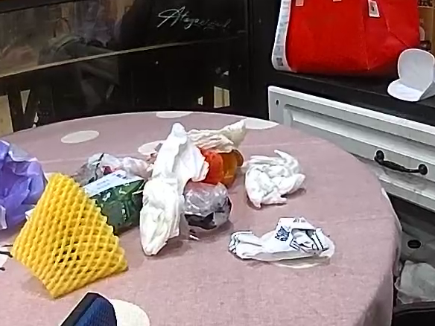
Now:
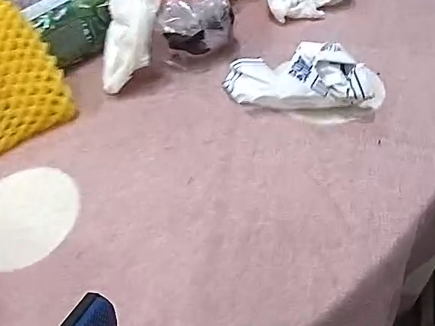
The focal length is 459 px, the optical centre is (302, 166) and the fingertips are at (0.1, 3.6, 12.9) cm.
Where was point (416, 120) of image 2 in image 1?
[356, 260]
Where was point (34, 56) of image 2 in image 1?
[98, 224]
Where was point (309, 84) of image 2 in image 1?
[288, 243]
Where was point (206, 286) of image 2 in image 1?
out of view
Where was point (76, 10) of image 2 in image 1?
[117, 194]
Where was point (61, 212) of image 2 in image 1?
[136, 325]
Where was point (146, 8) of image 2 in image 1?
[177, 198]
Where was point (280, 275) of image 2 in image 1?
out of view
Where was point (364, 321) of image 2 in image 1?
out of view
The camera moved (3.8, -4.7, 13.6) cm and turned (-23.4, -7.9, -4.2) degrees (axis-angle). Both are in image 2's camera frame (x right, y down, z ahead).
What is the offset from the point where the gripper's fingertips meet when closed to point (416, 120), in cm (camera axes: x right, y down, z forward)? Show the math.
Match in image 1: (356, 260)
Lens distortion: too large to triangulate
Depth ≈ 24.3 cm
Right of the camera ≈ 6.2 cm
Down from the camera ≈ -2.5 cm
Offset = (right, down, depth) − fingertips = (6.2, -2.5, 24.3) − (0.1, 3.6, 12.9) = (6.1, -6.1, 11.4) cm
Between the fingers? no
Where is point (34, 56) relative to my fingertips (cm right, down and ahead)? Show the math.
Match in image 1: (98, 224)
Lens distortion: too large to triangulate
Depth ≈ 23.3 cm
Right of the camera ≈ -15.9 cm
Down from the camera ≈ -6.5 cm
Offset = (right, down, depth) − fingertips = (-15.9, -6.5, 23.3) − (0.1, 3.6, 12.9) = (-16.0, -10.1, 10.4) cm
Between the fingers? no
